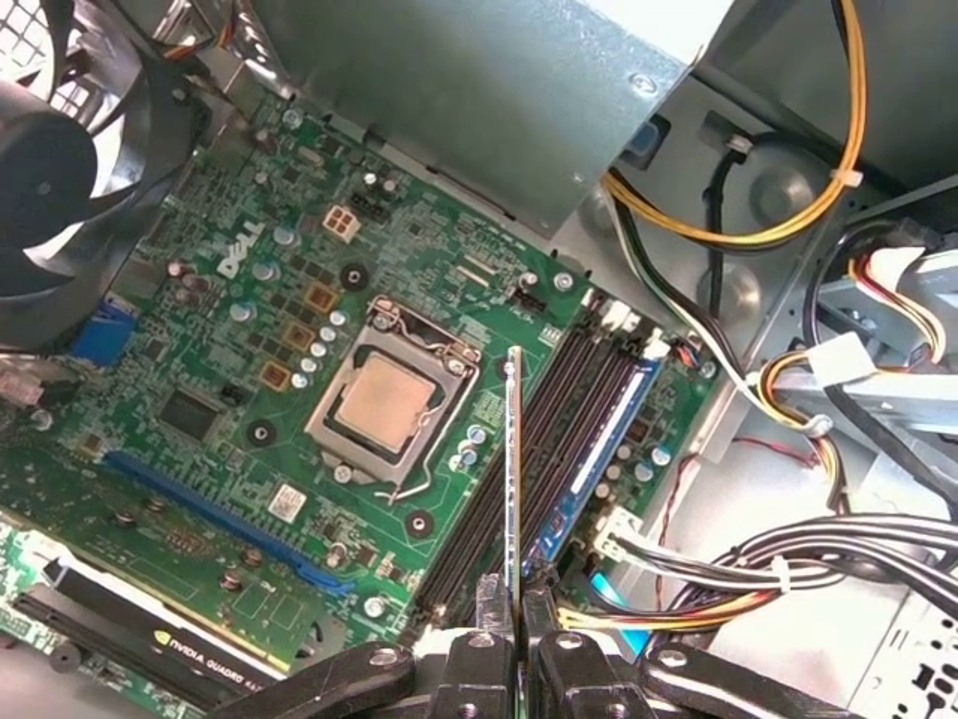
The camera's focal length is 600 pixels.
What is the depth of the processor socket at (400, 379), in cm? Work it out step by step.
True size ≈ 6.8 cm
Opposite edges: (351, 466), (433, 323)
Size in pixels = √((433 − 351)² + (466 − 323)²) = 165 px
Depth = focal length × true size ÷ size in pixels = 600 × 6.8 ÷ 165 = 24.7 cm
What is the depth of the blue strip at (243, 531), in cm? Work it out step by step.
True size ≈ 10.9 cm
Opposite edges: (108, 453), (346, 591)
Size in pixels = √((346 − 108)² + (591 − 453)²) = 275 px
Depth = focal length × true size ÷ size in pixels = 600 × 10.9 ÷ 275 = 23.8 cm
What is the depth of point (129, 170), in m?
0.187
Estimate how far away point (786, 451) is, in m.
0.272
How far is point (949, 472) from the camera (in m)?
0.215
